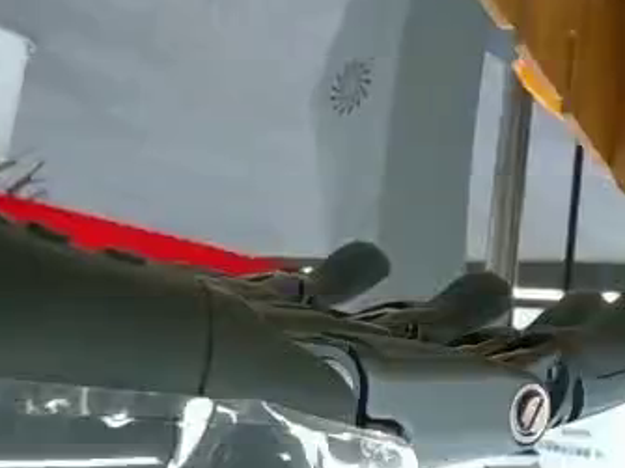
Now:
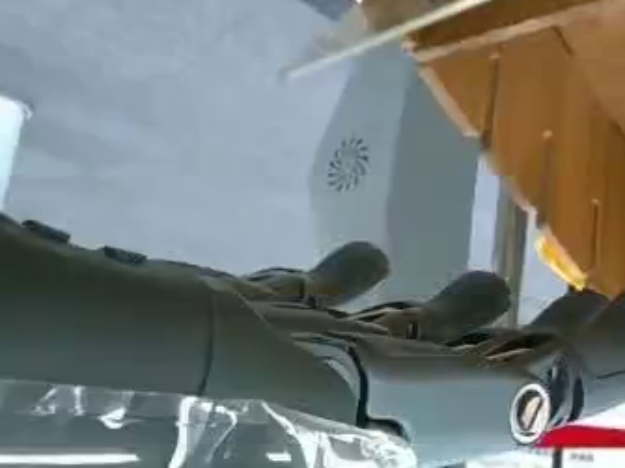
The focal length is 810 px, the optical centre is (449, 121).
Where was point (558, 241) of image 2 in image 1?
[535, 62]
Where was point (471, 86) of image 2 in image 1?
out of view
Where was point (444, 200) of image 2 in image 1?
[445, 123]
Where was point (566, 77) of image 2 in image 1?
out of view
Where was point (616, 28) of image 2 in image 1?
out of view
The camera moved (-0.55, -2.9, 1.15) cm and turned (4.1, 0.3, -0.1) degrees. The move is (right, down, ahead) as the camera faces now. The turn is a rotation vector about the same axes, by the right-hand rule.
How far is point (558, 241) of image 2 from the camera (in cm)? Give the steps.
In image 1: (535, 62)
Lens distortion: small
With the camera's turn undone = (535, 62) rotated by (-4.1, -0.3, 0.1) degrees = (531, 120)
Disparity in y = 120 - 241 = -121 px
Pixels from centre = 120 - 121 = -1 px
Depth = (focal length * move down - pixels from centre * move ahead) / disparity = (810 * (-2.9) - (-1) * 1.15) / (-121) = (-2349 - (-1.15)) / (-121) = -2347.85 / (-121) = 19.4 cm
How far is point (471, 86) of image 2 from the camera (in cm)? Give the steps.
In image 1: out of view, so can't triangulate
Depth: about 17.5 cm
